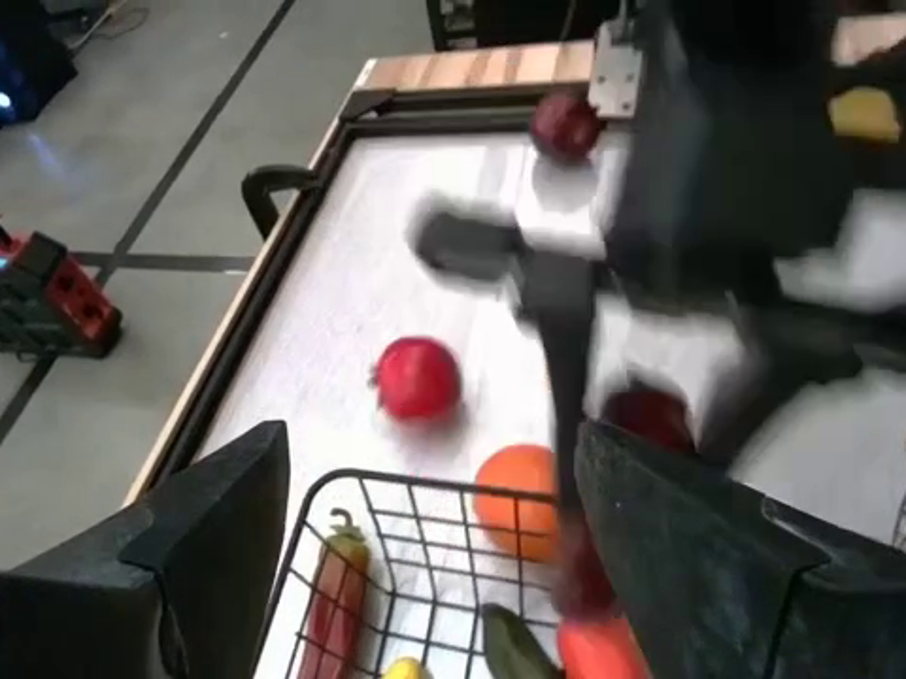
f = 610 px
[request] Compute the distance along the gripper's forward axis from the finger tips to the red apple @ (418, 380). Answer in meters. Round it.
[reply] For the fingertips to be even with the red apple @ (418, 380), the arm must advance 0.33 meters.
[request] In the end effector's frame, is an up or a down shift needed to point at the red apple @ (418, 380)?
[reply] For pointing at the red apple @ (418, 380), the required vertical shift in the gripper's frame is down.
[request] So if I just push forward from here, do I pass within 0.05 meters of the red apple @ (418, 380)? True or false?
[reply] false
